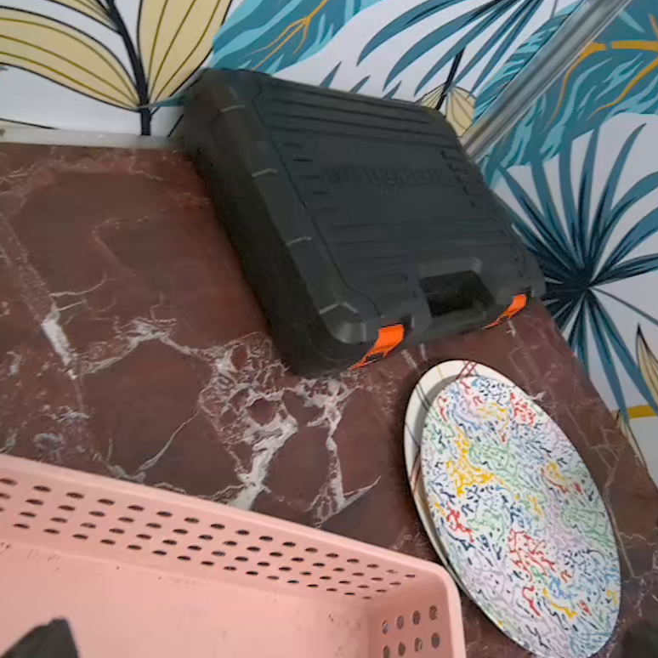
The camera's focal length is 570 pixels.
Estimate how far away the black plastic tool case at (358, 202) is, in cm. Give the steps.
Actual size ≈ 27.1 cm
Edges: (303, 85), (423, 340)
Apparent size = √((423 - 303)² + (340 - 85)²) = 282 px
Depth = focal length × actual size / apparent size = 570 × 27.1 / 282 = 54.8 cm
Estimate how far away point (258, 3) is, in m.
0.503
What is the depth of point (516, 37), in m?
0.751
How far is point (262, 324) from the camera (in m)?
0.497
